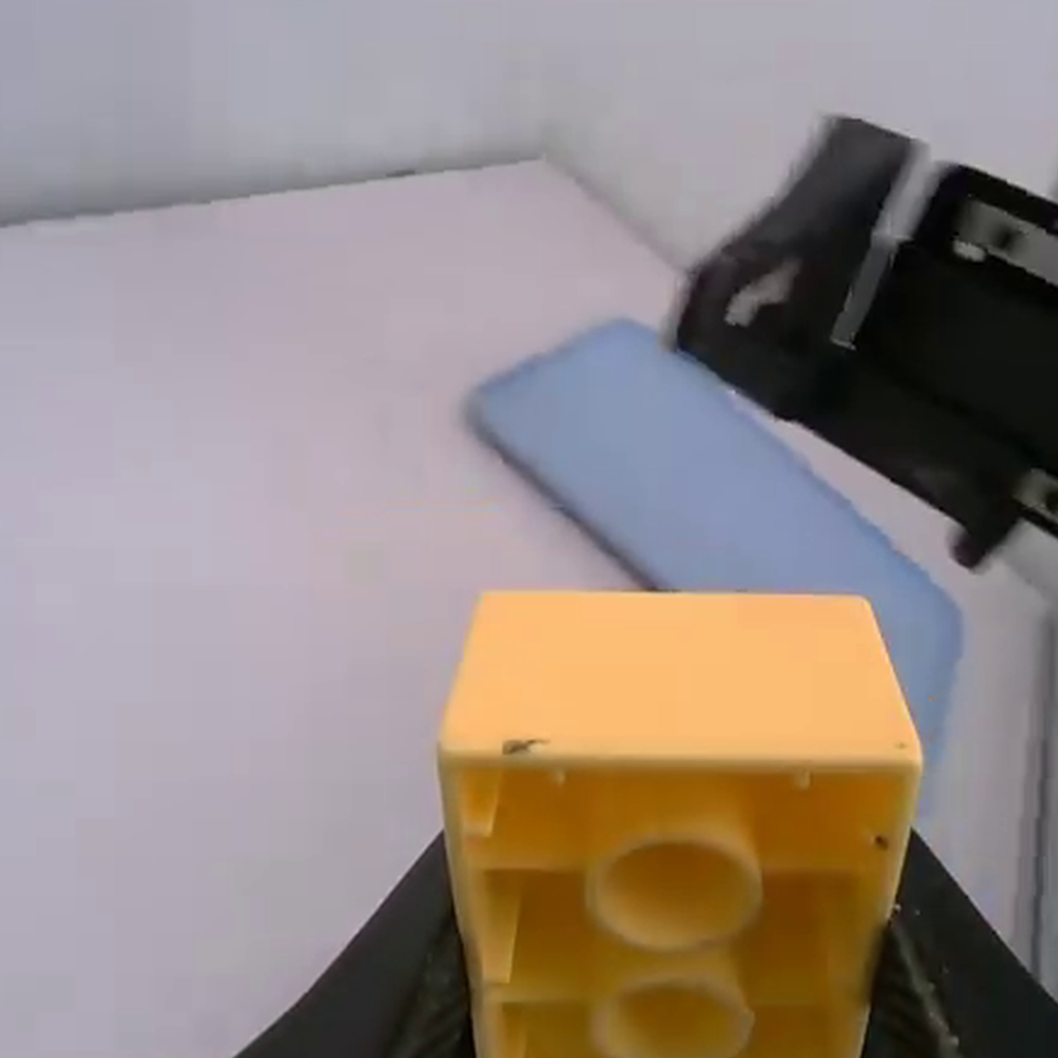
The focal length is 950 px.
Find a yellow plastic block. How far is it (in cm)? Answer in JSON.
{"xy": [680, 775], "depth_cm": 6.8}
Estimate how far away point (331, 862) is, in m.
0.356
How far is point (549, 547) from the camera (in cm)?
54.9
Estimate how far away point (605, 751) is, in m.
0.065
